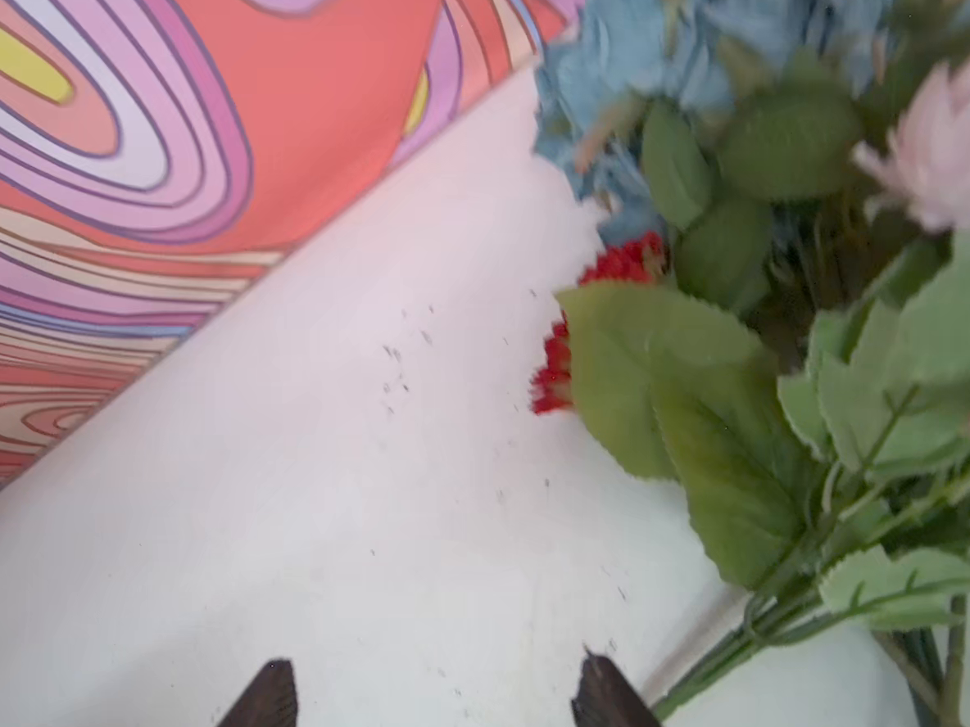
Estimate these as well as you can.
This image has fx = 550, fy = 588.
### If the leaf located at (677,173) had to be moved to sit on the centre marker, should it go left or right?
left

### Viewed in portrait after an anticlockwise quarter-turn, does the leaf lie toward the bottom or top?
top

### Cropping away the half of the image with the red bloom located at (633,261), which half would be kept, left or right?
left

